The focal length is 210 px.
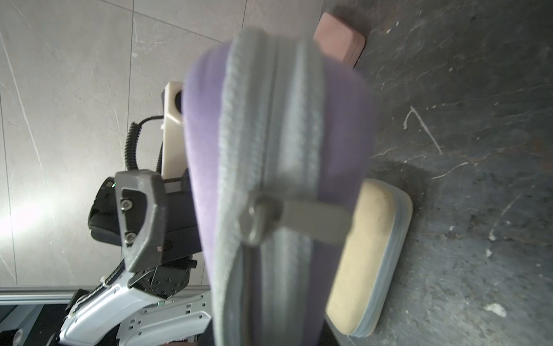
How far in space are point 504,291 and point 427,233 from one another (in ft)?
0.21

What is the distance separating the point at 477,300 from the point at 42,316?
3.220 ft

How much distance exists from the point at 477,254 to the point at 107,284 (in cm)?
39.2

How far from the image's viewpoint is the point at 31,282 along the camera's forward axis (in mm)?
579

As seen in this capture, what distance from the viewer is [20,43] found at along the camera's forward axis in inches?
17.97

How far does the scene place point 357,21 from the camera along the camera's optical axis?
0.38m

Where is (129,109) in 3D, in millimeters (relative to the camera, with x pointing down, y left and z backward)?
(-153, 385, -543)

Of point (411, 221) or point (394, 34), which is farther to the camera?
point (394, 34)

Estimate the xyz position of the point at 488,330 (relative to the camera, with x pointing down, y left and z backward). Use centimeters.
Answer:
(11.5, -16.5, -16.5)

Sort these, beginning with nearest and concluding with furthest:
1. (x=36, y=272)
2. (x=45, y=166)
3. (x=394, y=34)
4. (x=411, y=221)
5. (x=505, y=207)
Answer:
(x=505, y=207), (x=411, y=221), (x=394, y=34), (x=45, y=166), (x=36, y=272)

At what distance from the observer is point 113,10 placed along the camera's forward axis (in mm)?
488

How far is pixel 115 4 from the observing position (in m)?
0.49

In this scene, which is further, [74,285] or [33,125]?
[74,285]

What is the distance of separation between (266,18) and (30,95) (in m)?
0.60

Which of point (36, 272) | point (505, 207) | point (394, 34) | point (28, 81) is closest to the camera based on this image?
point (505, 207)

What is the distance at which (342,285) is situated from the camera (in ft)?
0.83

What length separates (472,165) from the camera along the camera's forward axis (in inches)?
7.55

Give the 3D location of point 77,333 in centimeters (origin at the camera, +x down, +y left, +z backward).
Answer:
(20.7, 27.6, -27.7)

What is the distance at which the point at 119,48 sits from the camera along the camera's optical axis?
50.7 cm

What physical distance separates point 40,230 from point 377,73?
87.4 cm

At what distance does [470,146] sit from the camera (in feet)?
0.64

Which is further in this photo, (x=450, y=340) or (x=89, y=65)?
(x=89, y=65)

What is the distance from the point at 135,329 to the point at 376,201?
38.8 centimetres
